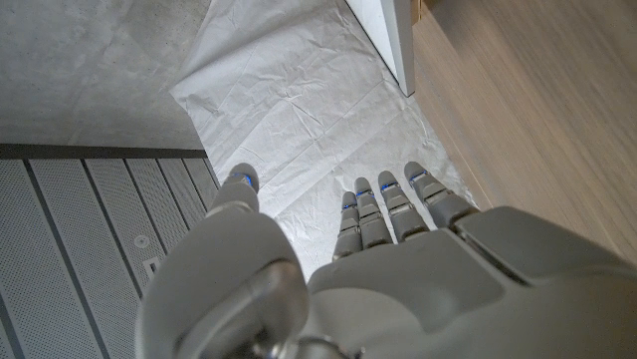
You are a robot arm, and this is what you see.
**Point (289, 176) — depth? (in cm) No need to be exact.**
86 centimeters

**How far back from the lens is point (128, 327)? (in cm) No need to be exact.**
107 centimeters

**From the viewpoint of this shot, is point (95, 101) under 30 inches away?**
Nope

